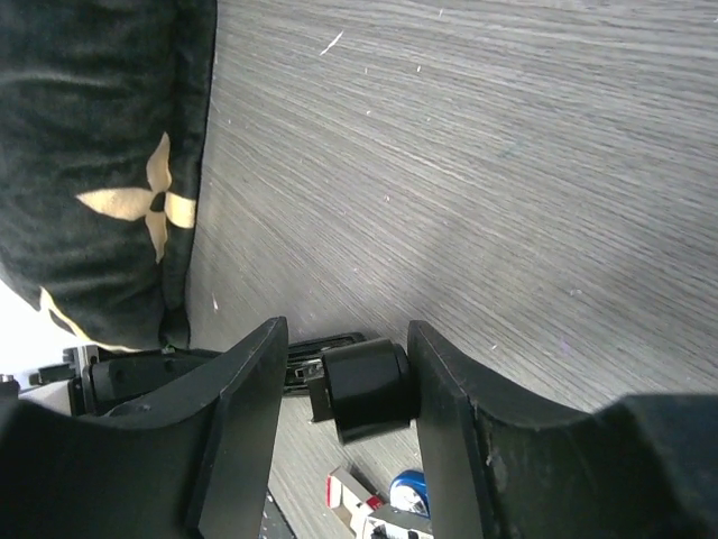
Q1. Depth estimate for the spot at (x=54, y=110), please.
A1. 384 mm.

Q2. Depth estimate for the spot at (x=368, y=403), please.
A2. 125 mm.

Q3. Depth estimate for the spot at (x=76, y=117), please.
A3. 390 mm.

Q4. Depth estimate for the spot at (x=189, y=495), please.
A4. 63 mm.

